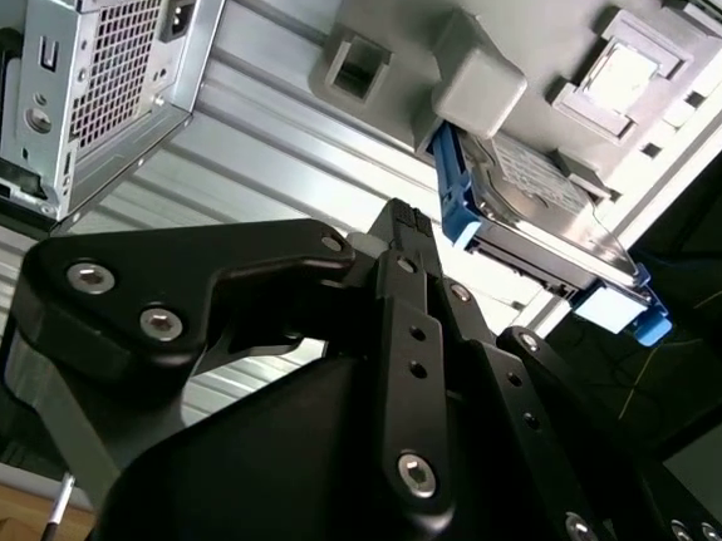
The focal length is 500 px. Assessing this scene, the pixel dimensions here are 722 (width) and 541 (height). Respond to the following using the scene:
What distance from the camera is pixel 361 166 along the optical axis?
367 millimetres

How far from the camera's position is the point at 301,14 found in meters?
0.311

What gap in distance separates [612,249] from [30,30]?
259mm

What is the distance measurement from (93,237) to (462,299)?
0.084 meters

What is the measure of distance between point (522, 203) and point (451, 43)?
100mm

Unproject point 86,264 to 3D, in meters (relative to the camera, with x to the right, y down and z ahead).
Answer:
(-0.042, -0.001, 0.076)

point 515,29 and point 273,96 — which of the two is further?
point 273,96

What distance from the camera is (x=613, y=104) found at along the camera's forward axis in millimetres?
307

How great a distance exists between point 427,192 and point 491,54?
190 millimetres

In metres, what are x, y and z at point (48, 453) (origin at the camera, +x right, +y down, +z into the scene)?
(-0.051, 0.030, 0.082)

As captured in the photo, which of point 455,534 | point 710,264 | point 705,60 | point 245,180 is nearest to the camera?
point 455,534

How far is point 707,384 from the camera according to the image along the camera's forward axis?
1.513 m

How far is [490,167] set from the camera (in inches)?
9.91

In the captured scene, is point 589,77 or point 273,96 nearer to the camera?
point 589,77

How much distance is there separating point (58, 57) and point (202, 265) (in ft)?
0.434

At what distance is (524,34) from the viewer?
301 millimetres

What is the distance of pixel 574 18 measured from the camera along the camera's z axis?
0.962ft

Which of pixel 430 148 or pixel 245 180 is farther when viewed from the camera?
pixel 245 180

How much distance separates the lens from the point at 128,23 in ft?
0.754

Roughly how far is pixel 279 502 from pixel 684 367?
1.751 meters

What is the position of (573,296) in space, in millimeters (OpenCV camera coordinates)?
(100, 12, 231)

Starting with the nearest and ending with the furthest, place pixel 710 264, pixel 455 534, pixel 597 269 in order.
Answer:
pixel 455 534, pixel 597 269, pixel 710 264

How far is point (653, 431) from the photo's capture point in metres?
1.645
